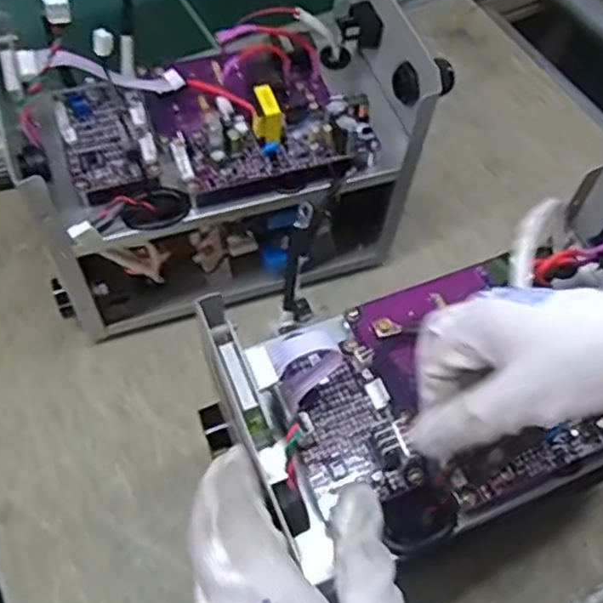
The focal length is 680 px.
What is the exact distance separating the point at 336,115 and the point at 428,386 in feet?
0.709

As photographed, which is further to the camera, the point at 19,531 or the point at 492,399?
the point at 19,531

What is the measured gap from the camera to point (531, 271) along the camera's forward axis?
1.328ft

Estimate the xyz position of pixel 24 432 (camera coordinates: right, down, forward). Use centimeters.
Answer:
(-21.8, 10.3, 54.4)

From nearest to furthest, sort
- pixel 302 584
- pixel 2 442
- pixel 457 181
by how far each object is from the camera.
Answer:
pixel 302 584 < pixel 2 442 < pixel 457 181

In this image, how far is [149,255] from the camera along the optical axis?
527 mm

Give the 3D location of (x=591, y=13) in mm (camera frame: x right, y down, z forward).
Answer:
(382, -379, 872)

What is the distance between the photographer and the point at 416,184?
677 millimetres

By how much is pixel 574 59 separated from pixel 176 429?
0.947m

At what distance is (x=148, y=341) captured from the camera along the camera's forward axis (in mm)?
580

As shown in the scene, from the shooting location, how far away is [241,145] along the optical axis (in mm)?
479

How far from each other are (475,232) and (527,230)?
9.77 inches

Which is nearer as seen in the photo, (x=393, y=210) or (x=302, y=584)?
(x=302, y=584)

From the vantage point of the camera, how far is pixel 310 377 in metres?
0.382

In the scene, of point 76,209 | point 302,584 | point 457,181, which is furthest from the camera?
point 457,181

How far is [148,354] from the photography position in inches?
22.70

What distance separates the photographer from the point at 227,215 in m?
0.490

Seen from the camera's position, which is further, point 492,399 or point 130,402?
point 130,402

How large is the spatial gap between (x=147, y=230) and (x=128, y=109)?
0.094 metres

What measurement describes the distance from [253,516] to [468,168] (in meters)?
0.506

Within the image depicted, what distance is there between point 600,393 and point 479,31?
64.3cm

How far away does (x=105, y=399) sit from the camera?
22.00 inches

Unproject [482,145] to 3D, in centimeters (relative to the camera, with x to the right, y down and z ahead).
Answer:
(19.5, -16.7, 71.9)
